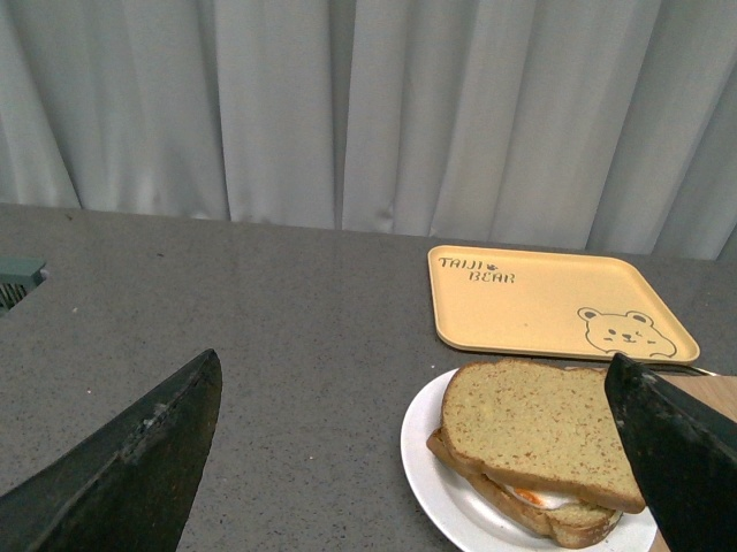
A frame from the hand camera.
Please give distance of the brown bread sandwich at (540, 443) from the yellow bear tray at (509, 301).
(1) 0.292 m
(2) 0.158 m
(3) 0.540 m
1
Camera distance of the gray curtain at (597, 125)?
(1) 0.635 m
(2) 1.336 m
1
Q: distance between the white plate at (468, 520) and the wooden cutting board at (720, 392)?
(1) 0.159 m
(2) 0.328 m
2
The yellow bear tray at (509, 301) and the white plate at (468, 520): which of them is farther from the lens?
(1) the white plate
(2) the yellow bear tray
2
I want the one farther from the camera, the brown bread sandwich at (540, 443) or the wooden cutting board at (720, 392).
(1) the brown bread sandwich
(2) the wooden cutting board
2
